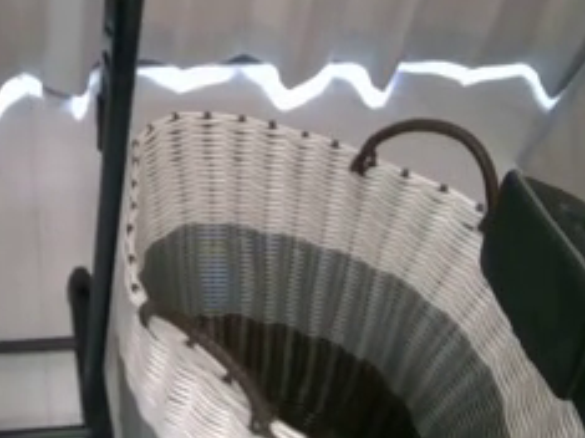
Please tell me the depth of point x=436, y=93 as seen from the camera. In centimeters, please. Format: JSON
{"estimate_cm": 183.9}
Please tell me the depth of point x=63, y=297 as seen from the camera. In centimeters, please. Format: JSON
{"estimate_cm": 121.2}
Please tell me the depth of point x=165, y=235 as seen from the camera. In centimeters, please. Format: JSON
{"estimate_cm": 92.4}
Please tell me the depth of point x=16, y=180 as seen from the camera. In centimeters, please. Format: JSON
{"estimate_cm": 137.5}
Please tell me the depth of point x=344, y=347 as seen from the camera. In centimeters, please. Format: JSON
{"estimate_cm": 103.5}
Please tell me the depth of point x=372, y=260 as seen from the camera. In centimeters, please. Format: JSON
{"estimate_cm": 93.4}
